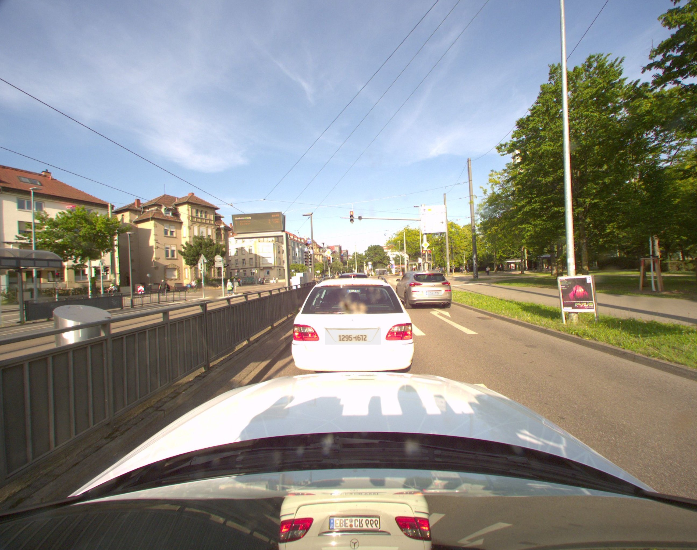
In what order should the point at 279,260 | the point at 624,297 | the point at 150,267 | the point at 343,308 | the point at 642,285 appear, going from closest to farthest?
the point at 343,308 → the point at 624,297 → the point at 642,285 → the point at 150,267 → the point at 279,260

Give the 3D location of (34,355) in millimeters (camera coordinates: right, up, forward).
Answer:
(-7439, -1894, 6082)

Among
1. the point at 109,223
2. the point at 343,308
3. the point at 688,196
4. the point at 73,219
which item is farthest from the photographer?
the point at 109,223

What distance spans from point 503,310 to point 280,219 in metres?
8.28

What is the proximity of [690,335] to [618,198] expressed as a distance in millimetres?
12160

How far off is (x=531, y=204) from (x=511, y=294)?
18.2ft

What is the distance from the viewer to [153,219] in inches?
1729

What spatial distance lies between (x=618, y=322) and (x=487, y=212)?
68.9 feet

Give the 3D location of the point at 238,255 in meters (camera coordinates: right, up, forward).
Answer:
(-34.21, 5.26, 77.94)

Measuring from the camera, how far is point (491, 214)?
825 inches

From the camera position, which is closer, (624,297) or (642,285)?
(624,297)

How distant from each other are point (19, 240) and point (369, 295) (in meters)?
48.2

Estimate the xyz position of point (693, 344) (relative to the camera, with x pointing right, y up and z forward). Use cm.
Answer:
(562, -116, 431)

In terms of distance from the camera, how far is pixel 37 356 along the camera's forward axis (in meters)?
6.04

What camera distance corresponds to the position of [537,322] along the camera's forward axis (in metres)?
6.91

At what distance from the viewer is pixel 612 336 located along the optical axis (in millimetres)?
5203

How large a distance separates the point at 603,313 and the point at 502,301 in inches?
149

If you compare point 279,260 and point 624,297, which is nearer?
point 624,297

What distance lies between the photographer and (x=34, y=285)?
30.6 metres

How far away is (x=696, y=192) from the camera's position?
8109 mm

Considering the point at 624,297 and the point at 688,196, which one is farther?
the point at 624,297

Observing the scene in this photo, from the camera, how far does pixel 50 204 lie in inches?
1310

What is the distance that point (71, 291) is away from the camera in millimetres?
30758
